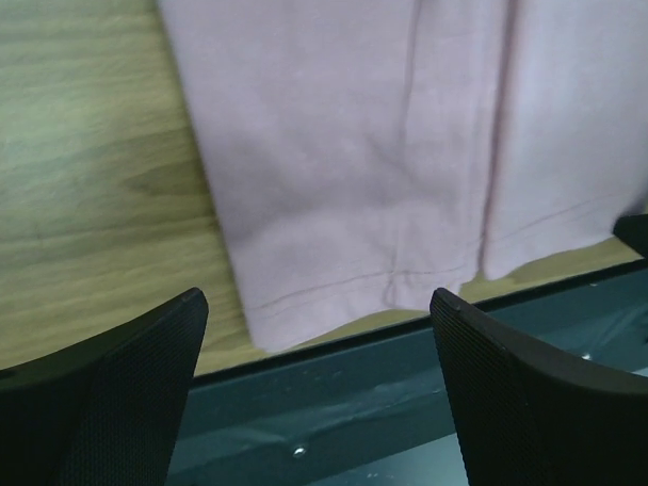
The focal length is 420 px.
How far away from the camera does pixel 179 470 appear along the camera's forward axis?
25.3 centimetres

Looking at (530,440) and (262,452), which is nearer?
(530,440)

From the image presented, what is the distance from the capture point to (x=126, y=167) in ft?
0.519

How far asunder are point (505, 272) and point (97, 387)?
0.699 ft

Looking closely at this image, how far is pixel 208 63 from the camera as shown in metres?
0.149

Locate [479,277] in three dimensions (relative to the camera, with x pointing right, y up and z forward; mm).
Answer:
(95, -21, 252)

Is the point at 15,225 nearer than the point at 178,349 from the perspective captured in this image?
No

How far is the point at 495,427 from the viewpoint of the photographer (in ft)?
0.298

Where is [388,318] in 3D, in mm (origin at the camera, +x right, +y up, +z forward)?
(38, -44, 246)

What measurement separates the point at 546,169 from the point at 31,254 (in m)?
0.246

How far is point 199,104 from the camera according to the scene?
0.507 ft

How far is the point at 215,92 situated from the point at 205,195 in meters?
0.042

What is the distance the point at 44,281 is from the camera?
0.170 meters

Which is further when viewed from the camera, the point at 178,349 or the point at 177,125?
the point at 177,125

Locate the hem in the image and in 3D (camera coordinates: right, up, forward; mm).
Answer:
(339, 304), at (8, -32, 220)

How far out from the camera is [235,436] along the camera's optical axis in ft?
0.832

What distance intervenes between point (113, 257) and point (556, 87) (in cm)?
21.8

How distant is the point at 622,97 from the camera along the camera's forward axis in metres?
0.214
